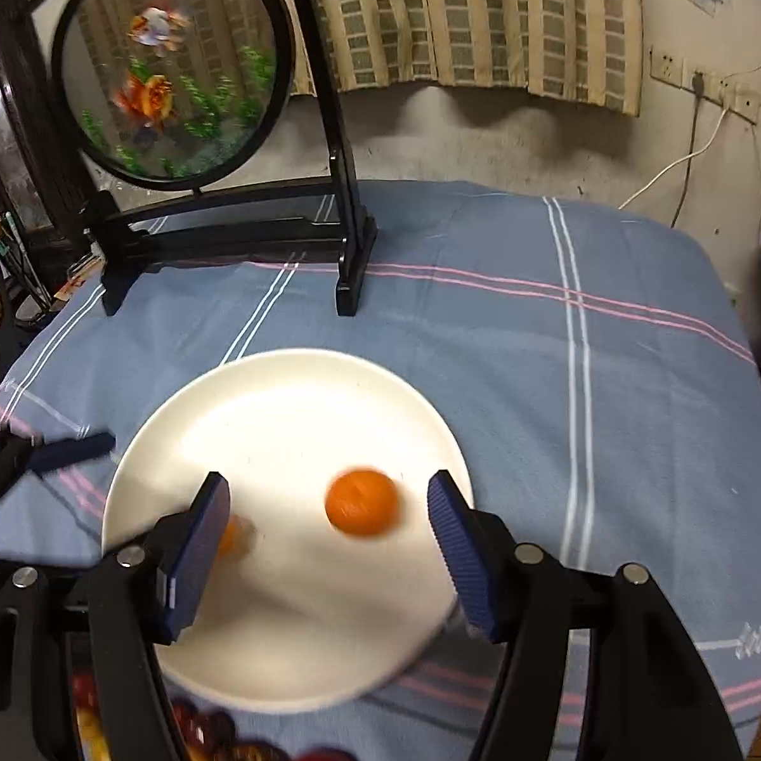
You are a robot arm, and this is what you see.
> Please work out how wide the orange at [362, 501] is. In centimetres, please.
4.3
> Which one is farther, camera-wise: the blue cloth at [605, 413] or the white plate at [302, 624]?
blue cloth
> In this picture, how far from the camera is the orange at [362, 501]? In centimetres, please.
21.6
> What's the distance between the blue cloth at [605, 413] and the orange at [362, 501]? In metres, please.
0.193
